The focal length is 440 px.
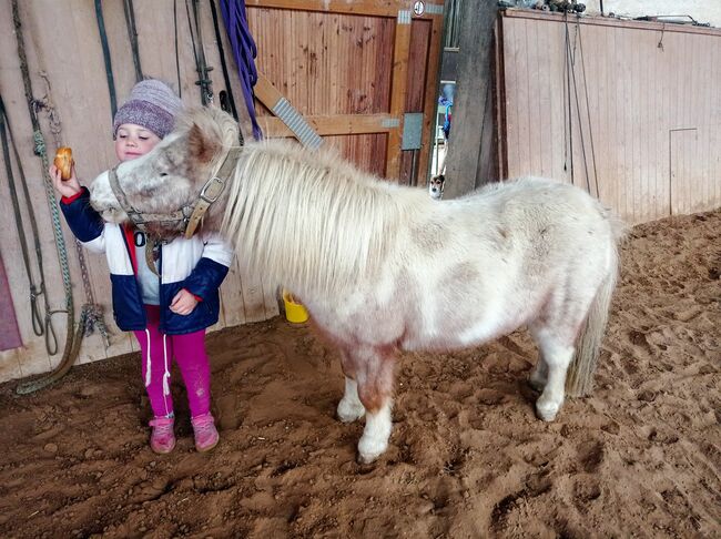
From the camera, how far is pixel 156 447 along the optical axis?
2.08m

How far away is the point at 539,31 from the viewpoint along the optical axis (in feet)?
12.3

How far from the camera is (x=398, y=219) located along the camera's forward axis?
1708 mm

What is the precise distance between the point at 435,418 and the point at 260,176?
156 centimetres

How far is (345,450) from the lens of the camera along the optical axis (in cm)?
212

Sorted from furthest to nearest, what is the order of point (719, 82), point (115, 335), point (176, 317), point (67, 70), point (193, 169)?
1. point (719, 82)
2. point (115, 335)
3. point (67, 70)
4. point (176, 317)
5. point (193, 169)

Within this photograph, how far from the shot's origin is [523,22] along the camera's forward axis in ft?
11.9

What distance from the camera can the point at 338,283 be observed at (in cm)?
166

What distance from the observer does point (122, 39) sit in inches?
92.4

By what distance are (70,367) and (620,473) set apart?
3.03 meters

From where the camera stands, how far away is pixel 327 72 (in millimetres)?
3037

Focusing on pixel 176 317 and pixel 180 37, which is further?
pixel 180 37

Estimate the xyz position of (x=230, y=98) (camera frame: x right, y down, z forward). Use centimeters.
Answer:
(-80, -106, 271)

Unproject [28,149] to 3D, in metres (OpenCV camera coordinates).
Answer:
(-1.73, -0.63, 2.28)

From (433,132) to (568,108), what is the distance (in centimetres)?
148

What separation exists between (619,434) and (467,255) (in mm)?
1304

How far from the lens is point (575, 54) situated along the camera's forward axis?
409cm

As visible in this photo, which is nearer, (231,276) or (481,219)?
(481,219)

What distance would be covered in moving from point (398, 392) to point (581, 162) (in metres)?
3.27

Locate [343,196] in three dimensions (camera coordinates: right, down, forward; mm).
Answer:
(-62, -262, 1582)

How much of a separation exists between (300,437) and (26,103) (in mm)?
2182

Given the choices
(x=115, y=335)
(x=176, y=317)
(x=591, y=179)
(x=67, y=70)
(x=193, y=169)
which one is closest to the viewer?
(x=193, y=169)

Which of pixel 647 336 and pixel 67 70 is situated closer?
pixel 67 70
